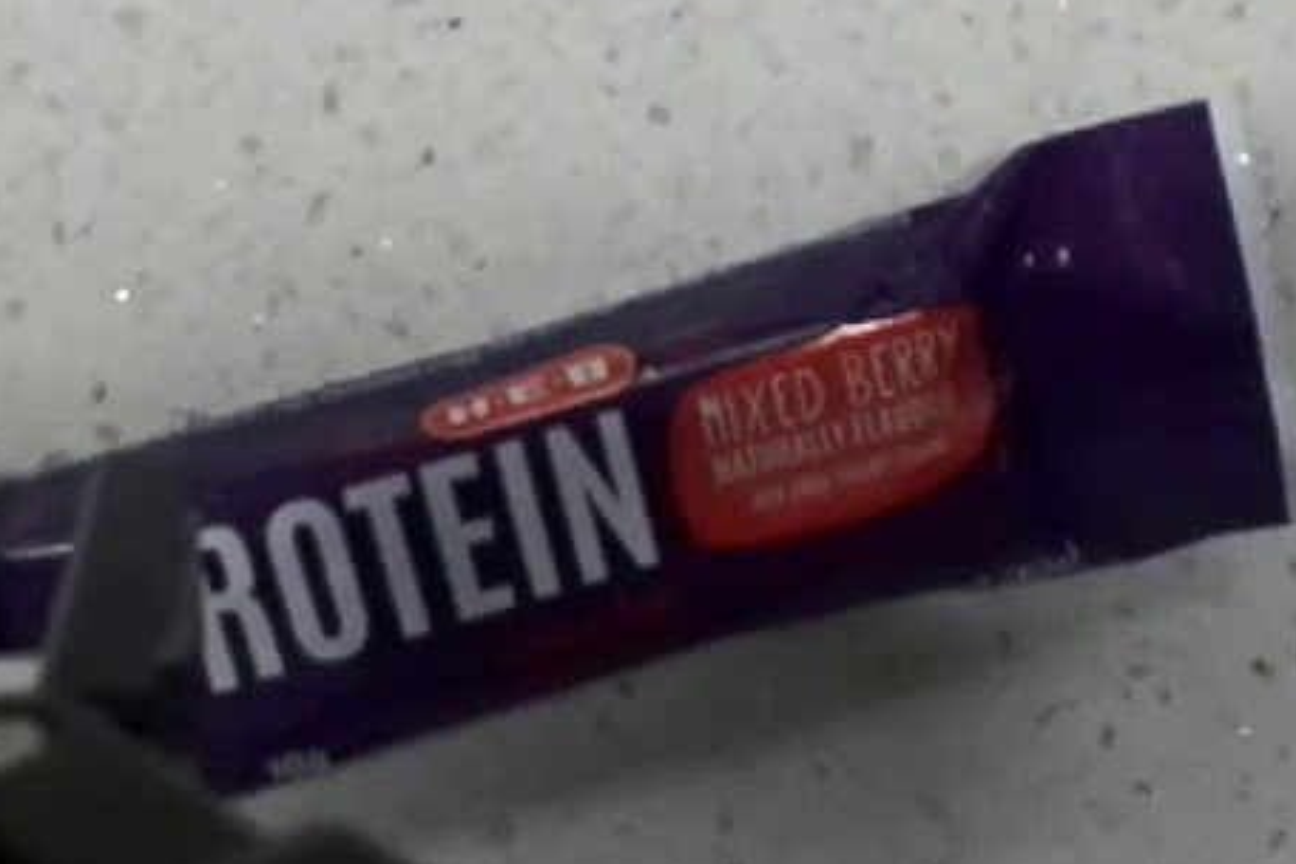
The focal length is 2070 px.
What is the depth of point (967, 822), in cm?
24.0
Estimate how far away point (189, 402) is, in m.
0.220
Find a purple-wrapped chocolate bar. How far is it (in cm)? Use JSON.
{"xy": [947, 402], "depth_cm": 21.0}
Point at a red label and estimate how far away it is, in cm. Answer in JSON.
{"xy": [834, 430], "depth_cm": 20.8}
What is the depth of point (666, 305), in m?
0.214
